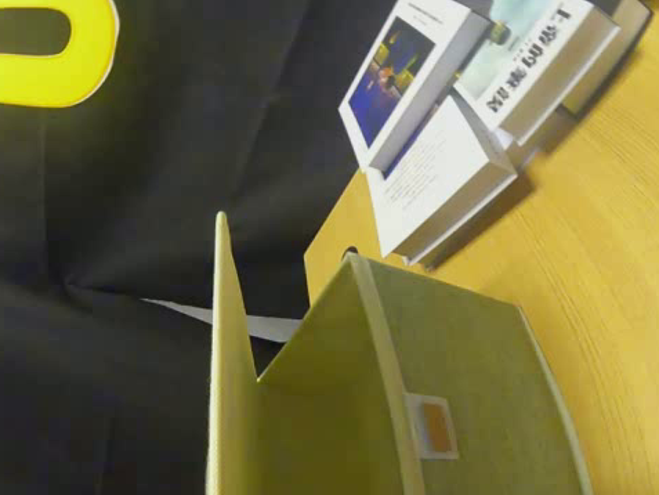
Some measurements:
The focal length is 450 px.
Distance of the olive fabric box at (493, 441) from camera < 9 centimetres? Yes or no?
no

Is the distance from the camera to pixel (496, 44) smaller than the distance from the camera to pixel (89, 105)? Yes or no?
yes

Going by depth from the camera, is pixel (292, 266) the nearer one relative to pixel (434, 62)? Yes or no?
no

How far is pixel (112, 232) from where the picture was taken? Roughly is fine. Tell me briefly.
I'd estimate 89 centimetres.

